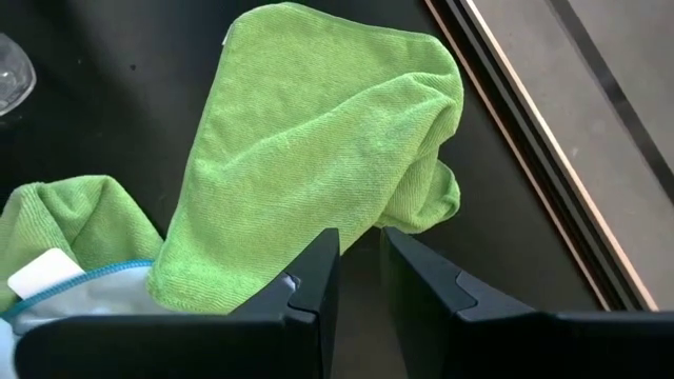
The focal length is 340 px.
What's the depth of the spot at pixel column 432, row 204 in this frame? No need to be exact.
approximately 29 cm

I need to know which of the spot at pixel column 596, row 111 and the spot at pixel column 254, row 44 is farther from the camera.
the spot at pixel column 596, row 111

Find out if the spot at pixel column 504, row 186 is farther than 70 cm from the camera
nope

Checking: how far is the spot at pixel column 328, row 190 from my camera right now? No need to be exact.
approximately 27 cm

What's the depth of the spot at pixel column 76, row 108 in this frame? No need to be exact.
approximately 29 cm

